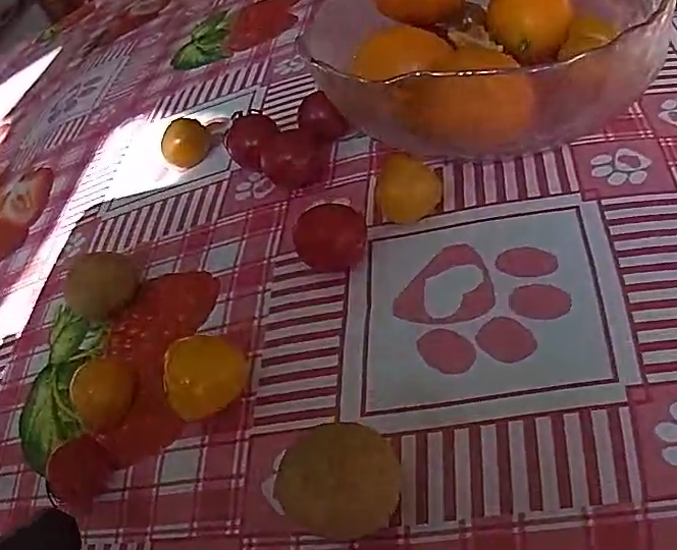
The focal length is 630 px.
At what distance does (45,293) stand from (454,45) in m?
0.191

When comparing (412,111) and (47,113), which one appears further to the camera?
(47,113)

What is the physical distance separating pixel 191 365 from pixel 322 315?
0.042 m

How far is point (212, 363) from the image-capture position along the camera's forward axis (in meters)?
0.164

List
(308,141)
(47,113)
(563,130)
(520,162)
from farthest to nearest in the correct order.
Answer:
1. (47,113)
2. (308,141)
3. (520,162)
4. (563,130)

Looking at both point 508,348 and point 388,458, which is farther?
point 508,348

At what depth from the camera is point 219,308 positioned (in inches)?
7.95

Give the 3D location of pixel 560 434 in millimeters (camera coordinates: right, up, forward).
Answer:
(51, -35, 133)

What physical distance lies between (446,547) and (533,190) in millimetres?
112

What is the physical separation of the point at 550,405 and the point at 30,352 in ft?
0.655

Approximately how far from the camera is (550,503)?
4.86 inches

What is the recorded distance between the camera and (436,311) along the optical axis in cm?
16.9

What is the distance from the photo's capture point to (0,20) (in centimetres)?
254.0

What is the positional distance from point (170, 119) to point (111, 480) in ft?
0.647

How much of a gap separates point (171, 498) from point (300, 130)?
131 mm

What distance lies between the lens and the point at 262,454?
159 mm

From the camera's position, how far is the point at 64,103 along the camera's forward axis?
402mm

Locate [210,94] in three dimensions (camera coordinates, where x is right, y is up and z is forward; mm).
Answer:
(-66, 96, 312)

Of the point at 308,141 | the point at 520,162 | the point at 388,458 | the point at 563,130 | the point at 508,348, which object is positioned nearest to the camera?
the point at 388,458

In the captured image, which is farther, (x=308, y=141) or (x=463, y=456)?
(x=308, y=141)

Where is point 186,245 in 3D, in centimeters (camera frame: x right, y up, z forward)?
(-5.7, 1.3, 23.2)

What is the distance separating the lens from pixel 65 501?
176 mm

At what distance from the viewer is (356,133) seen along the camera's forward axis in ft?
0.777
